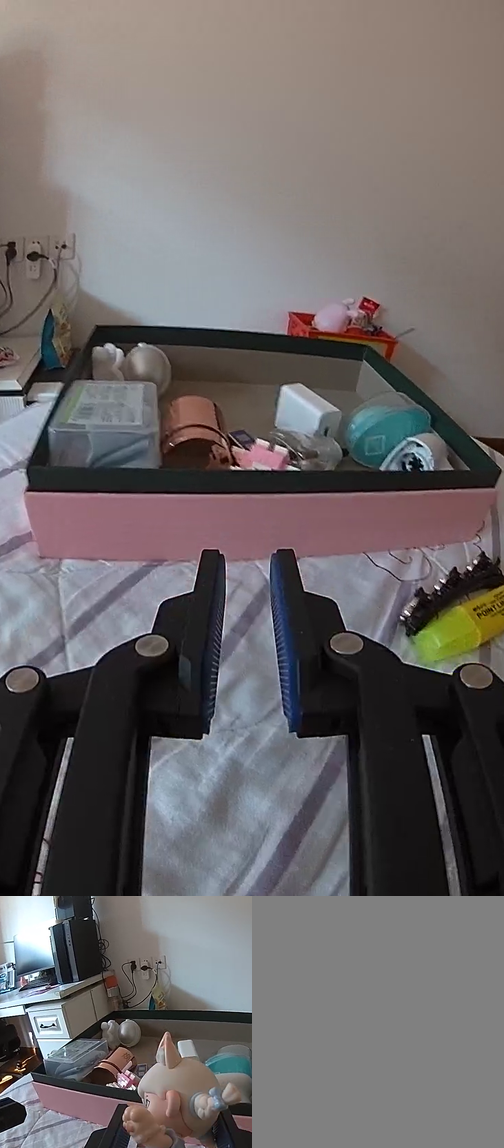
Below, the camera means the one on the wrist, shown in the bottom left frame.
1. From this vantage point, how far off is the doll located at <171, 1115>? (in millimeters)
82 millimeters
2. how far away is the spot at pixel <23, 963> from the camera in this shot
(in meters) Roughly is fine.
1.70 meters
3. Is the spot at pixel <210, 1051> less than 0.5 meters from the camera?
yep
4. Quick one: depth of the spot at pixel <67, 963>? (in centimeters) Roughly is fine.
129 centimeters
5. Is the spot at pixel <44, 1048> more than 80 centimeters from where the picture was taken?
yep
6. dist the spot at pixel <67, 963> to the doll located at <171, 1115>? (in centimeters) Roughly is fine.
132 centimeters
